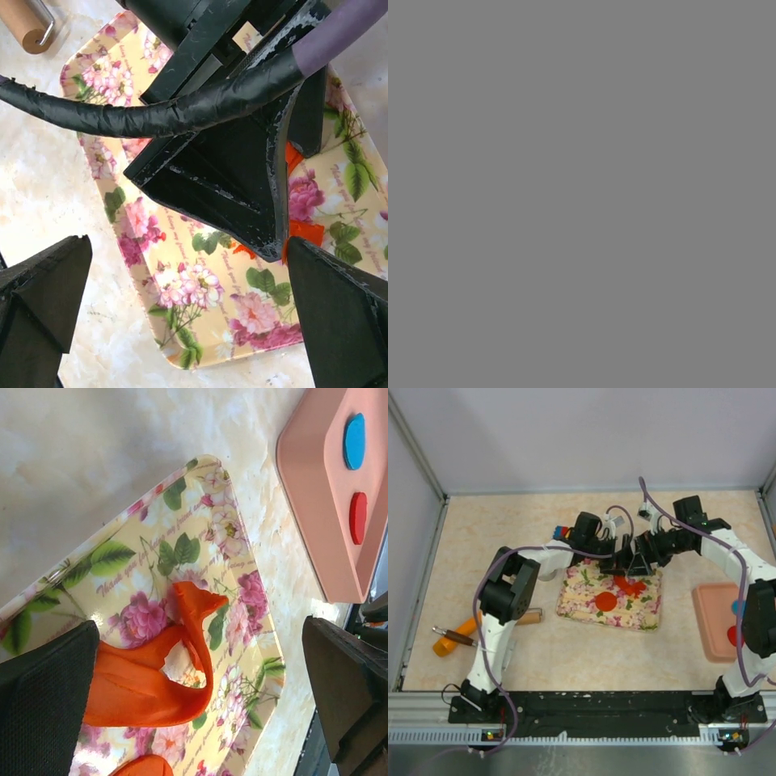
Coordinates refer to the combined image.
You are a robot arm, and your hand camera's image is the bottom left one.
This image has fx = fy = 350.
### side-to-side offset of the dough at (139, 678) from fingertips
Maybe 3.1 cm to the left.

